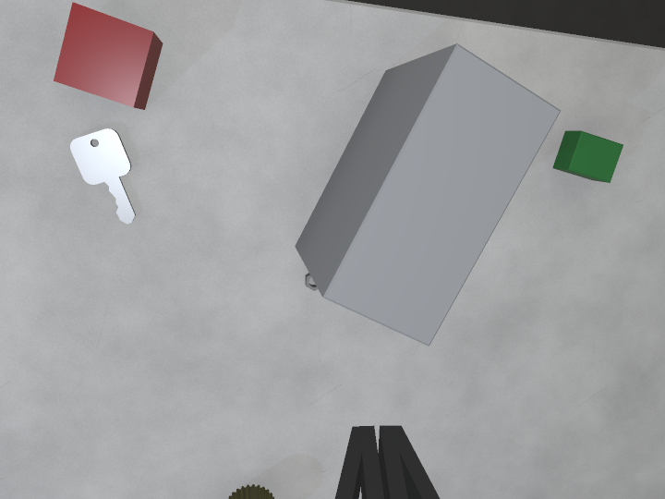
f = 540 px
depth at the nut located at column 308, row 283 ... 305 millimetres
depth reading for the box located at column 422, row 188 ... 208 millimetres
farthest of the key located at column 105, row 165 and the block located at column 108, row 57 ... The key
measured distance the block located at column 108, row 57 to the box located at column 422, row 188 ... 148 millimetres
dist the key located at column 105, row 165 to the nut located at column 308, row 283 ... 122 millimetres
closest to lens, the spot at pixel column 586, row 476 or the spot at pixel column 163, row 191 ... The spot at pixel column 163, row 191
